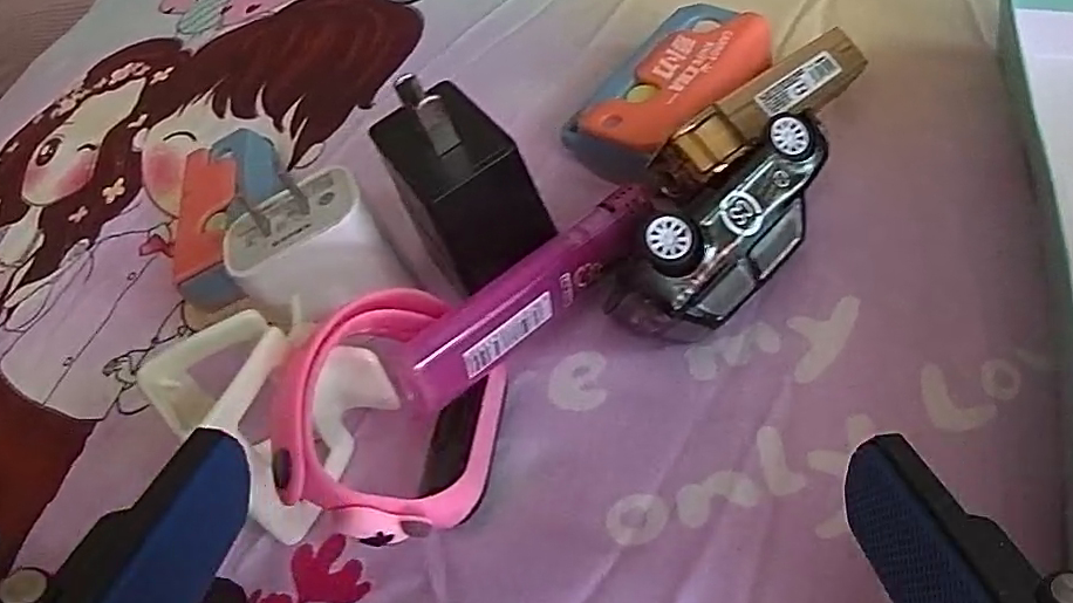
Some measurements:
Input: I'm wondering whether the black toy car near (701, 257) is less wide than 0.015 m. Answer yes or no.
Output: No.
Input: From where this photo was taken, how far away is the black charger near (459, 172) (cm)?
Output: 16.4 cm from the camera.
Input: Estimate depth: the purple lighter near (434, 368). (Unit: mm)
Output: Maybe 153 mm.
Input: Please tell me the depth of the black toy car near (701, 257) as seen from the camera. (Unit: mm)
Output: Depth: 156 mm.
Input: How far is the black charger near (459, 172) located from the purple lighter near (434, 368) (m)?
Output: Around 0.045 m, point to point.
